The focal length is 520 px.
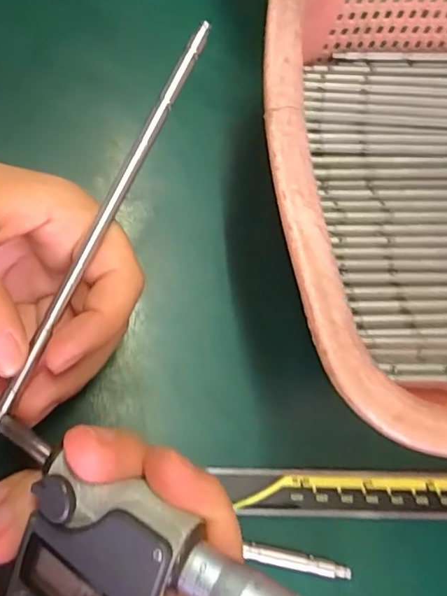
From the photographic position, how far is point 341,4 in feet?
0.856

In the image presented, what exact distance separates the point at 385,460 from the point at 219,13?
25.5 cm

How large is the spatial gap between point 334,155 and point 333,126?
0.016m

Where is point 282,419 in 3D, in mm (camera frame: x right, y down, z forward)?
(20, 50, 250)

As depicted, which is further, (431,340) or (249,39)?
(249,39)

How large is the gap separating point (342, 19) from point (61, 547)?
266 millimetres

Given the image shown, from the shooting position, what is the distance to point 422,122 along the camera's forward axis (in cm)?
28.7

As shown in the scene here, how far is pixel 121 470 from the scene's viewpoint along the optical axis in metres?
0.152

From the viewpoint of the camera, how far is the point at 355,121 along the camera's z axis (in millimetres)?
279

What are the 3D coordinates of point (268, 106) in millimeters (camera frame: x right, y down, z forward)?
(15, -76, 204)

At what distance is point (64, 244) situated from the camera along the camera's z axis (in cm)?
18.1

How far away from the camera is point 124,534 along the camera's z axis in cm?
13.8

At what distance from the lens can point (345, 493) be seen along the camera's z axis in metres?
0.242

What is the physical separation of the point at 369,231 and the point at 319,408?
0.273 ft

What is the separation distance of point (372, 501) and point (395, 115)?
0.598ft

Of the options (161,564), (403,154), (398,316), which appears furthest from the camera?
(403,154)

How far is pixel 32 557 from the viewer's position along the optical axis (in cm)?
15.1

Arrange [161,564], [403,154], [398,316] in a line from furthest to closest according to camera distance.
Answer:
[403,154]
[398,316]
[161,564]

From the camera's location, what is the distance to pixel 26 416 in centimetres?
17.2

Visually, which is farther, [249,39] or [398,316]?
[249,39]

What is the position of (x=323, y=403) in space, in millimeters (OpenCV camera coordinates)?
(38, 42, 253)
